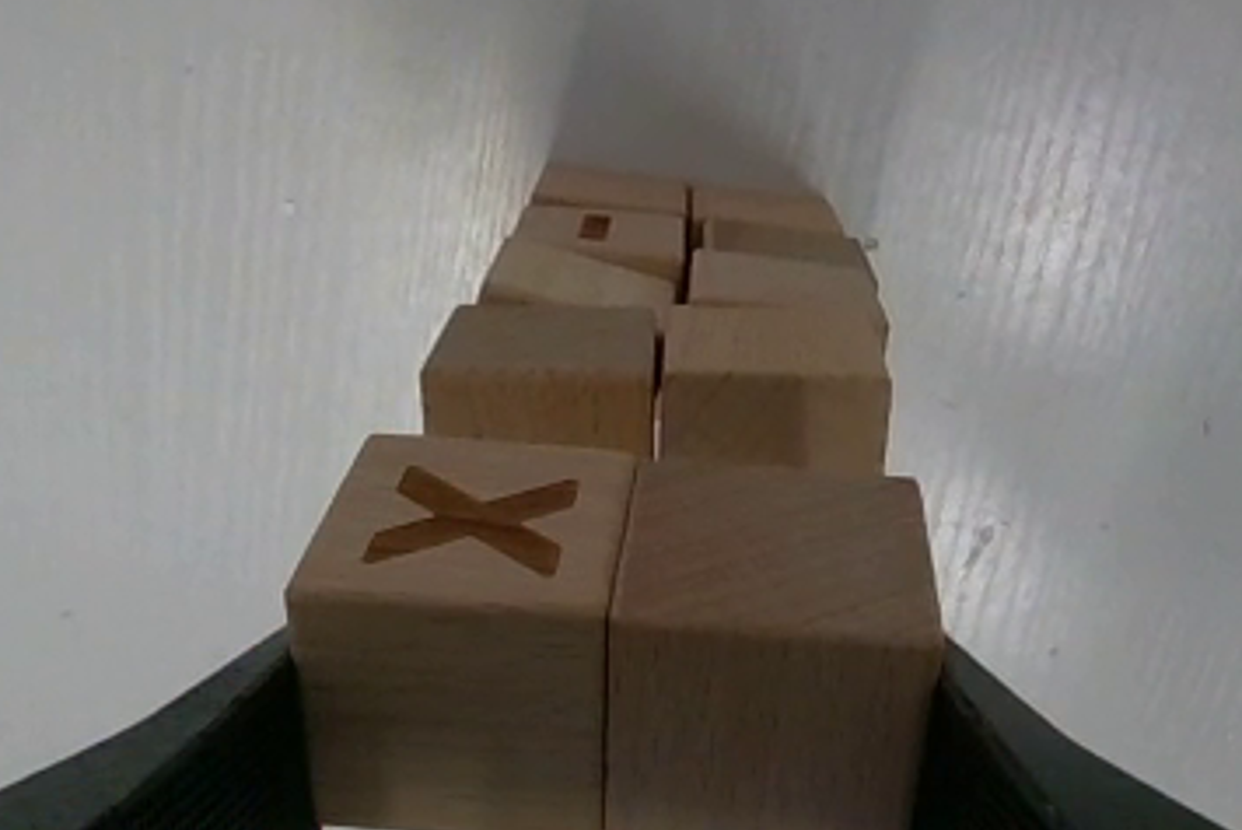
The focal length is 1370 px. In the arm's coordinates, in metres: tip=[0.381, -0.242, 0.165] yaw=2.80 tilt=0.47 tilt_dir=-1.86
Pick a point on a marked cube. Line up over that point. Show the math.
Marked cube: pixel (453, 583)
Going straight down, the gripper lands at: (615, 647)
Gap right in the picture ≈ -0.014 m
Gap up in the picture ≈ 0.017 m
Picture right, in the arm's axes = (cos(yaw), sin(yaw)) = (cos(2.80), sin(2.80)) = (-0.942, 0.335)
Picture up, in the arm's axes = (-sin(yaw), cos(yaw)) = (-0.335, -0.942)
Move = gap right × picture right + gap up × picture up = -0.014 × (-0.942, 0.335) + 0.017 × (-0.335, -0.942) = (0.007, -0.021) m
Goal = tip + move = (0.381, -0.242) + (0.007, -0.021) = (0.388, -0.263) m
Length of the move = √(0.007² + (-0.021)²) = 0.022 m
Lined up before the move (within 0.02 m)? 0.022 ≥ 0.02, so no
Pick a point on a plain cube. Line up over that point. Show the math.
Plain cube: pixel (516, 372)
Going straight down, the gripper lands at: (615, 647)
Gap right in the picture ≈ -0.015 m
Gap up in the picture ≈ 0.019 m
Picture right, in the arm's axes = (cos(yaw), sin(yaw)) = (cos(2.80), sin(2.80)) = (-0.942, 0.335)
Picture up, in the arm's axes = (-sin(yaw), cos(yaw)) = (-0.335, -0.942)
Move = gap right × picture right + gap up × picture up = -0.015 × (-0.942, 0.335) + 0.019 × (-0.335, -0.942) = (0.008, -0.023) m
Goal = tip + move = (0.381, -0.242) + (0.008, -0.023) = (0.389, -0.265) m
Length of the move = √(0.008² + (-0.023)²) = 0.024 m
Lined up before the move (within 0.02 m)? 0.024 ≥ 0.02, so no
